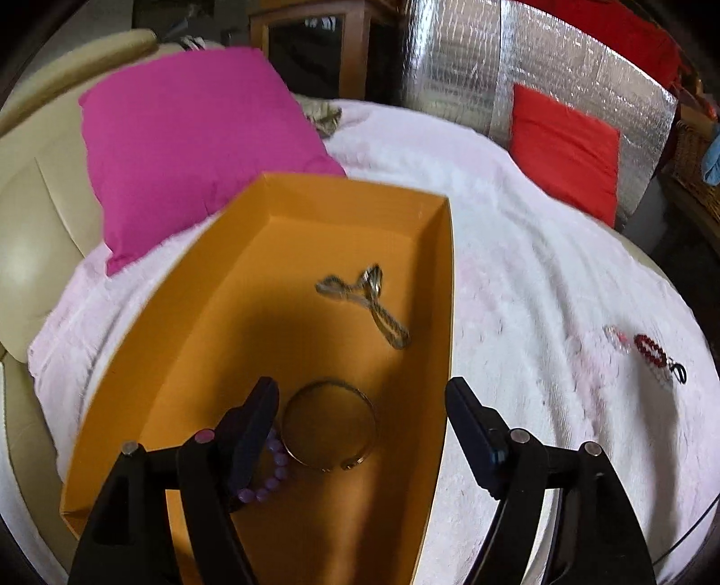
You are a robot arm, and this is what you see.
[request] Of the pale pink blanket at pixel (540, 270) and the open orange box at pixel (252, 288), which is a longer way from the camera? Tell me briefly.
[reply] Farther: the pale pink blanket
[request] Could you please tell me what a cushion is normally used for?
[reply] A cushion is normally used to make sitting or leaning more comfortable.
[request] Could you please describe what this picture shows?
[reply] A gripper is positioned over an open box holding some jewellery, on a sofa draped with a pale cloth and with bright cushions around it.
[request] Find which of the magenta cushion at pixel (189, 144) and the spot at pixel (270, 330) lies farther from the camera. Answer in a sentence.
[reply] The magenta cushion at pixel (189, 144) is deeper.
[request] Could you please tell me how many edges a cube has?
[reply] A cube has 12 edges.
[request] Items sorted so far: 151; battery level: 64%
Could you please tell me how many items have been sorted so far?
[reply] So far, 151 items have been sorted.
